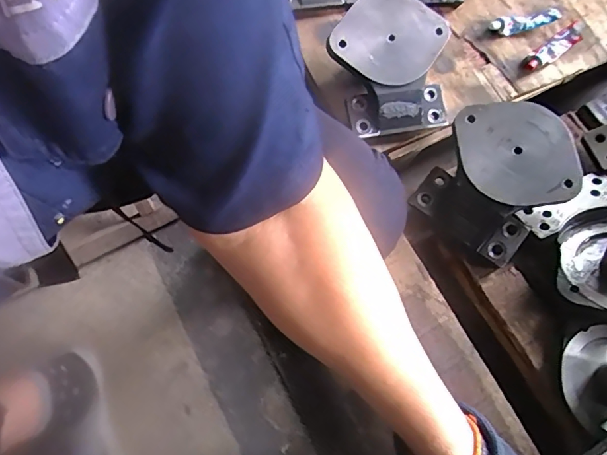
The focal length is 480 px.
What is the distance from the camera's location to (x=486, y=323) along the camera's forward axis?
23.58 inches

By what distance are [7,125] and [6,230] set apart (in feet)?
0.165

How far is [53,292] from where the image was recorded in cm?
73.1

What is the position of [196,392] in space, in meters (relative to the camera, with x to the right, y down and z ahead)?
(-0.151, 0.233, 0.687)

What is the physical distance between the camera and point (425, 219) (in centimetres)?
62.5

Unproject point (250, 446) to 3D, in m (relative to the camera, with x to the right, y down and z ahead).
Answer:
(-0.071, 0.300, 0.664)

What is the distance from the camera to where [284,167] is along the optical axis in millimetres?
229

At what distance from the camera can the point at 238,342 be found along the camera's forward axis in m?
0.702

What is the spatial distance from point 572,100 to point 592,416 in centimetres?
50.9

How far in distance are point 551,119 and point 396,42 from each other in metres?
0.232

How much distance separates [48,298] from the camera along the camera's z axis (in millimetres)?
729

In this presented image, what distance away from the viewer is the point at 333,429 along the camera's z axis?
0.661m

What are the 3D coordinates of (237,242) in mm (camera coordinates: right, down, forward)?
(-35, 8, 256)

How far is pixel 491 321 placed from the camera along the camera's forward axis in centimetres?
59.2

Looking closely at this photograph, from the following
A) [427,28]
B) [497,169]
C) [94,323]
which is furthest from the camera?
[94,323]

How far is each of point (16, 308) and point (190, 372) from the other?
10.70 inches

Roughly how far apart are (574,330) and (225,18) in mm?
543

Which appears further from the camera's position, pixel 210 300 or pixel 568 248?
pixel 210 300

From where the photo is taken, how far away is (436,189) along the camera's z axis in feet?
1.988

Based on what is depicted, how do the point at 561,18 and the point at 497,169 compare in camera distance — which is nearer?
the point at 497,169

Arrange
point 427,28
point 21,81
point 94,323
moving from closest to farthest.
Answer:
point 21,81 → point 427,28 → point 94,323

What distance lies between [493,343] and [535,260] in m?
0.118

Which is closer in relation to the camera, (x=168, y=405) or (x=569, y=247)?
(x=569, y=247)
